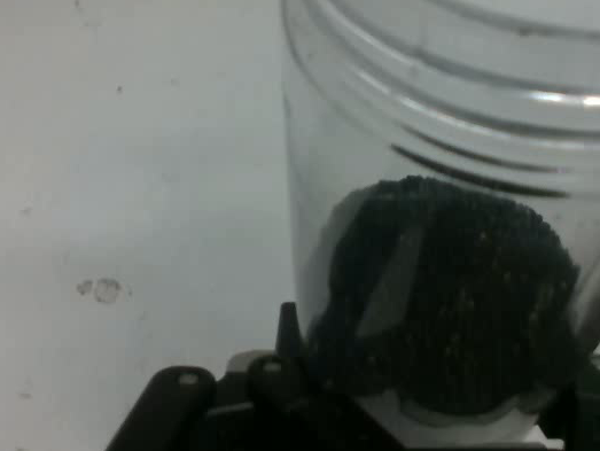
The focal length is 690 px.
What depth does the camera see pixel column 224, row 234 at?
approx. 33.7 cm
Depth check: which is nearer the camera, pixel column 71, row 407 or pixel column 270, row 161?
pixel column 71, row 407
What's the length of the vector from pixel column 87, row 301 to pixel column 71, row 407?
approx. 5.0 cm
